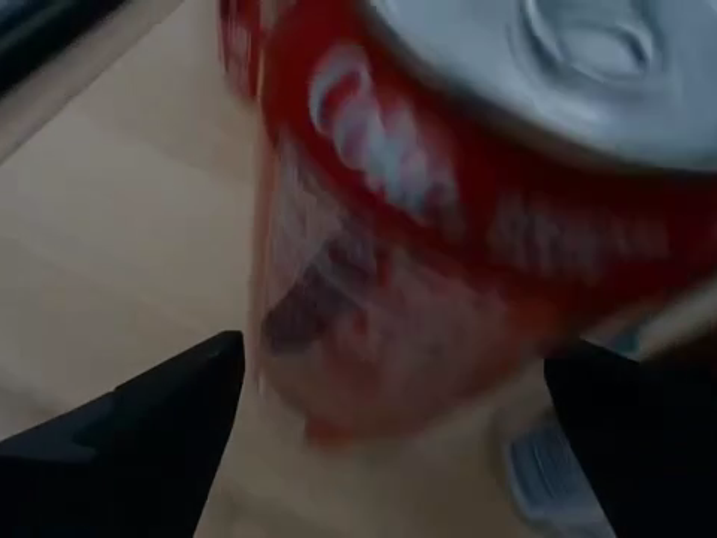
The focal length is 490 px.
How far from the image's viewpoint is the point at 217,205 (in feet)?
0.590

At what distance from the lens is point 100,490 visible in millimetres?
56

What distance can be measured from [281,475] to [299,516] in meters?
0.012

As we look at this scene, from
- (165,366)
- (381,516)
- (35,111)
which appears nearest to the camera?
(165,366)

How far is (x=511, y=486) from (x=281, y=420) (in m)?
0.075

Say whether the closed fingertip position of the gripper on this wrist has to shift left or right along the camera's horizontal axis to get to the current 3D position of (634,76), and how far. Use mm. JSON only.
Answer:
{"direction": "right", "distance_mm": 19}

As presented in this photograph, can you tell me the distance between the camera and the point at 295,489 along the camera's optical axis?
0.138 metres

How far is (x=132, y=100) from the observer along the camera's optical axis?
195 millimetres

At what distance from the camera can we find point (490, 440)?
0.157 meters

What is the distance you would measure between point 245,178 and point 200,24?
93 mm

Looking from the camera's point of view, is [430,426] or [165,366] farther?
[430,426]

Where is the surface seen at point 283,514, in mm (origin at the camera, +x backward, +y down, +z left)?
(-135, 69, 21)

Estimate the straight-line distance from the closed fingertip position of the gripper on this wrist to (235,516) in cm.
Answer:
7.1

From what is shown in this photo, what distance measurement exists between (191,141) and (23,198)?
0.204 feet

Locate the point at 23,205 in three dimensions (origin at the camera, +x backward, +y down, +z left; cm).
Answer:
(-16.4, -2.2, 11.5)

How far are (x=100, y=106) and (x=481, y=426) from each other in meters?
0.187

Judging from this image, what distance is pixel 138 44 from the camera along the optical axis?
0.695 feet

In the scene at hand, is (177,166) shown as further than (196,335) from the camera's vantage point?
Yes

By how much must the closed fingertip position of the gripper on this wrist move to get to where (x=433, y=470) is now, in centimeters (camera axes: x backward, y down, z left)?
(-3.9, 4.2, -1.4)

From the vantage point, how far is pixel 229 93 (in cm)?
20.8

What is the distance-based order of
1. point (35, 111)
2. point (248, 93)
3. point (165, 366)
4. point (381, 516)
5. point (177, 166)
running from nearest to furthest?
point (165, 366)
point (381, 516)
point (177, 166)
point (248, 93)
point (35, 111)

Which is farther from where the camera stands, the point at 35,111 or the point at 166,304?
the point at 35,111

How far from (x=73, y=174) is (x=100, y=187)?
0.037 feet

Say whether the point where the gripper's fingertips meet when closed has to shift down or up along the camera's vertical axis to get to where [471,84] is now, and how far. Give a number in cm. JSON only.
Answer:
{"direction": "up", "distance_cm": 3.8}

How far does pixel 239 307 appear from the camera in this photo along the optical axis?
6.39 inches

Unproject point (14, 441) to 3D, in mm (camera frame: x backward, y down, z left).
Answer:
(-60, 22, 43)

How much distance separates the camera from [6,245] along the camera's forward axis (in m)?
0.156
